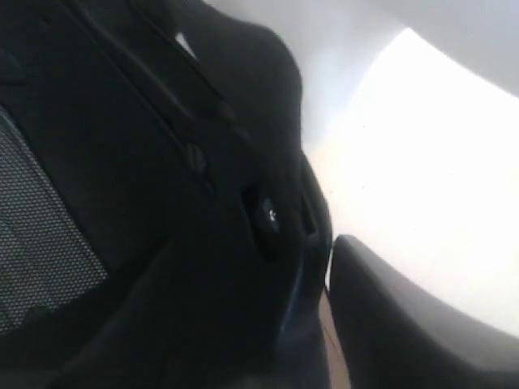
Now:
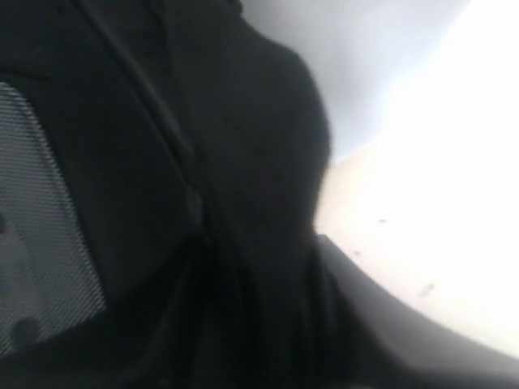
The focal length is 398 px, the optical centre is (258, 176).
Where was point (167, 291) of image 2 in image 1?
on the gripper
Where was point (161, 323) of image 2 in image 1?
on the gripper
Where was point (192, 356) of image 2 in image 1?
on the gripper
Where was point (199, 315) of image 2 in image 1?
on the gripper
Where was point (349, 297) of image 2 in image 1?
on the gripper
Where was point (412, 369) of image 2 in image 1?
on the gripper
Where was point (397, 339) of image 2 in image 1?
on the gripper
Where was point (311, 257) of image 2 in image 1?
on the gripper
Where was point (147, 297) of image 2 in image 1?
on the gripper
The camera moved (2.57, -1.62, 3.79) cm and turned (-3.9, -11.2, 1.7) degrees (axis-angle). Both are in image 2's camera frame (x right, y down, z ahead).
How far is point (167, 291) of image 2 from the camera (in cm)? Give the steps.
In image 1: it moves with the camera, so can't triangulate
Estimated depth: about 8.2 cm
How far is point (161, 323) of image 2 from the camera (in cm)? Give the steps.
In image 1: it moves with the camera, so can't triangulate
Estimated depth: about 6.9 cm
